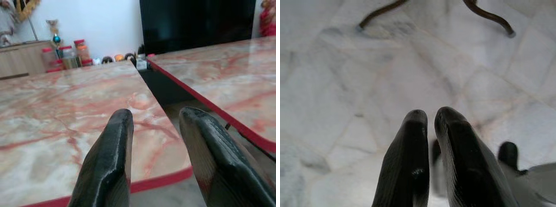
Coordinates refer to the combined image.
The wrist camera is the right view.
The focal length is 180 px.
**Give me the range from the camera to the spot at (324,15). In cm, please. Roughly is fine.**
The estimated depth of the spot at (324,15) from the camera is 81 centimeters.

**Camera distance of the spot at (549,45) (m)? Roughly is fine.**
From where the picture was taken, the spot at (549,45) is about 0.78 meters away.

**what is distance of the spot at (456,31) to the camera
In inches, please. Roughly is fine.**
The distance from the camera to the spot at (456,31) is 31 inches.

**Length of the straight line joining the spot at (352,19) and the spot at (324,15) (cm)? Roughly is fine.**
distance from the spot at (352,19) to the spot at (324,15) is roughly 14 centimeters

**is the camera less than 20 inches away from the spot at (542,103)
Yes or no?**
no

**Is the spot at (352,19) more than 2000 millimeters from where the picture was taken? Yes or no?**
no

